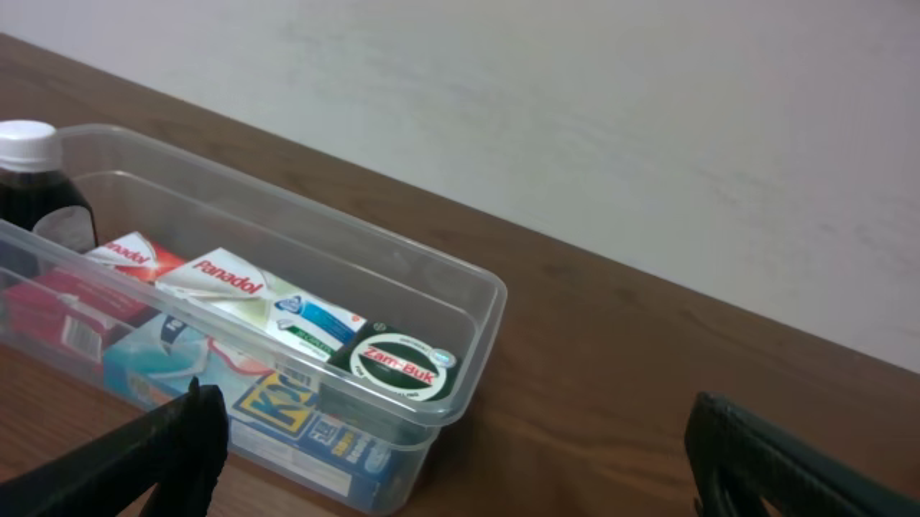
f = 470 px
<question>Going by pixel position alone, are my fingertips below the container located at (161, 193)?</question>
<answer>Yes.</answer>
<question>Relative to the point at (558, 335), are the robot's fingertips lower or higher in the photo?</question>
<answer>Lower.</answer>
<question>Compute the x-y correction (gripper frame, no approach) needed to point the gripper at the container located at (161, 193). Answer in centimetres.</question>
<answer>Left 22.3 cm; down 3.0 cm.</answer>
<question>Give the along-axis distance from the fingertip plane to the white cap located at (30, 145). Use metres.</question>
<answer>0.195 m.</answer>
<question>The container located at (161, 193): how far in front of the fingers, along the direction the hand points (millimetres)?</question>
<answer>263 mm.</answer>
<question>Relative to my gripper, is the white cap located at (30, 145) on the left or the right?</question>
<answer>Left.</answer>
